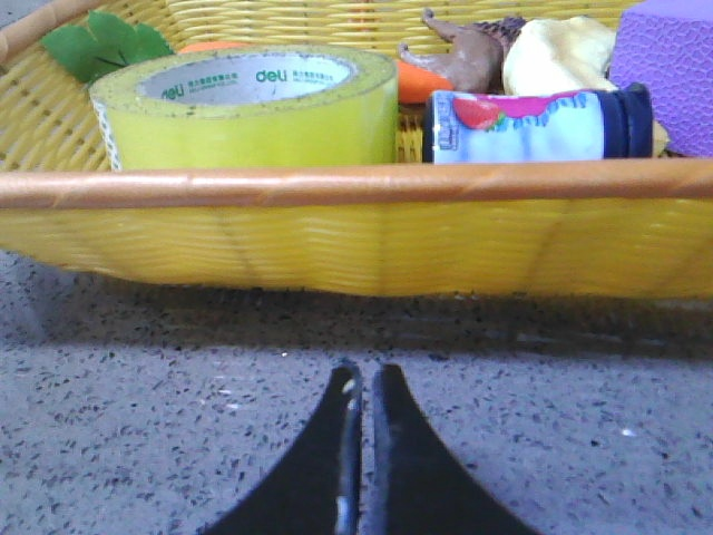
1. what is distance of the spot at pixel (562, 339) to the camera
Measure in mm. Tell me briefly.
Its depth is about 179 millimeters.
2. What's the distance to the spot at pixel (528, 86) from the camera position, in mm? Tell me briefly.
It's about 264 millimeters away.
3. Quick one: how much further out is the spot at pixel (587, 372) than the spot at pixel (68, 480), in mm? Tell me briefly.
Just about 23 millimeters.
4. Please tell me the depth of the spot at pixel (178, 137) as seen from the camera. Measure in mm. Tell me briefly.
165 millimeters from the camera.
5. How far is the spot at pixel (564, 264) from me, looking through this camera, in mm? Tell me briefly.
The spot at pixel (564, 264) sits about 156 millimeters away.
